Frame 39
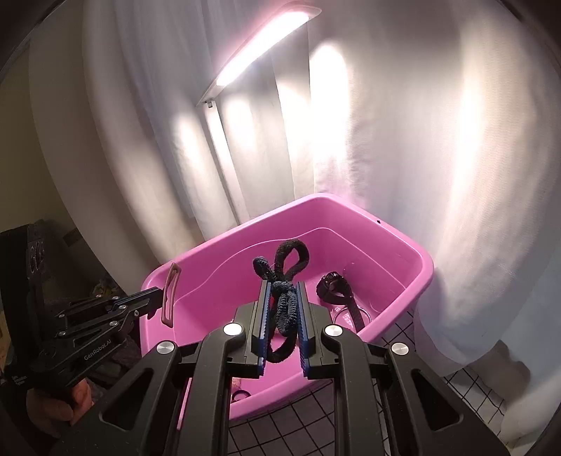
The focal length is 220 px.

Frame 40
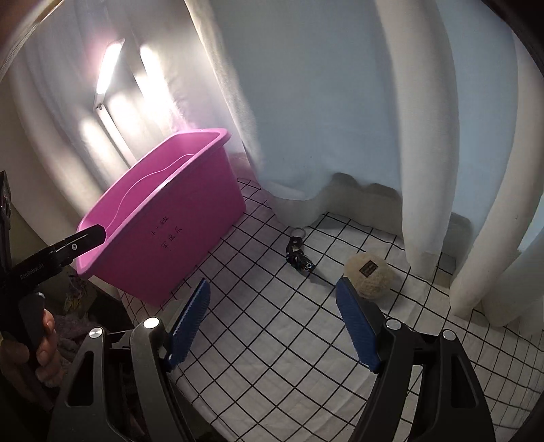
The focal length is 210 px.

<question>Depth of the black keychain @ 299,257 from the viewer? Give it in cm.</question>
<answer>32.3 cm</answer>
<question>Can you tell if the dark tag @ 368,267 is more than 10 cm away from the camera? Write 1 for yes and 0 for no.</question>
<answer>1</answer>
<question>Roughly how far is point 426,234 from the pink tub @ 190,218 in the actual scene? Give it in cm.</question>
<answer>35.9 cm</answer>
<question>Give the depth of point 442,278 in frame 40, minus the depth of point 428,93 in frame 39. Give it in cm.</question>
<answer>8.2 cm</answer>
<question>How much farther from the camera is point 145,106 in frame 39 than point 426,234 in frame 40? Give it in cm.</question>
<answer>14.9 cm</answer>
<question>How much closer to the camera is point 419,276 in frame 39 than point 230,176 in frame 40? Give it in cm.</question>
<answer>18.1 cm</answer>
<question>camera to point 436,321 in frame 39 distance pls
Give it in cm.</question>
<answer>22.4 cm</answer>
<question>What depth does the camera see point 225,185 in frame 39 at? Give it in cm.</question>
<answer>51.5 cm</answer>
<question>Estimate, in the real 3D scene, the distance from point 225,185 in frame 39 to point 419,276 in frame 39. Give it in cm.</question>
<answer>46.4 cm</answer>
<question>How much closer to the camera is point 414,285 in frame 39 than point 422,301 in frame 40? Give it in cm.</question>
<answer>4.8 cm</answer>
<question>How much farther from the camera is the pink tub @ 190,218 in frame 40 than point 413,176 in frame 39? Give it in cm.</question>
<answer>8.1 cm</answer>
